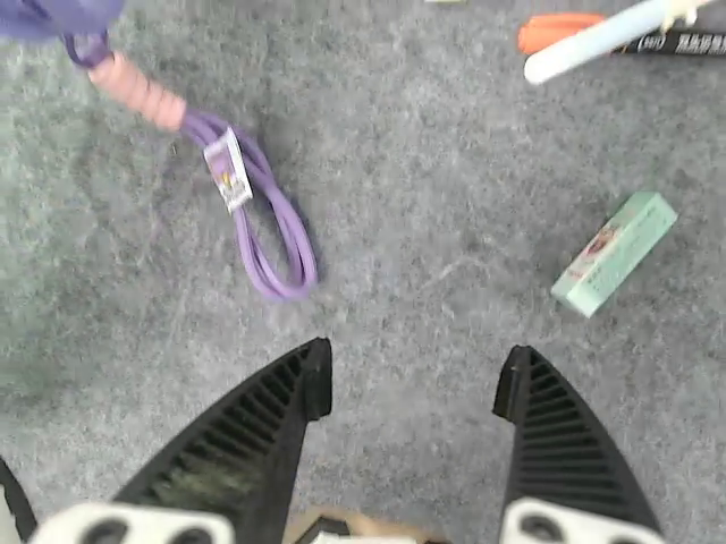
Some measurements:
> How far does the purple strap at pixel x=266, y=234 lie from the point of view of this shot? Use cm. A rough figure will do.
24
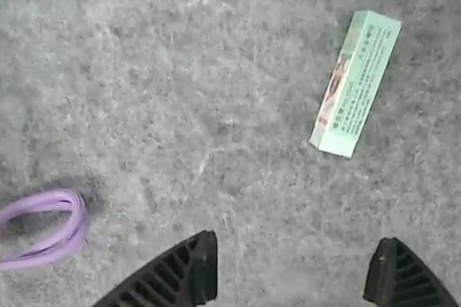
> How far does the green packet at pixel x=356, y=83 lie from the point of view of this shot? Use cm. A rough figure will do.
19
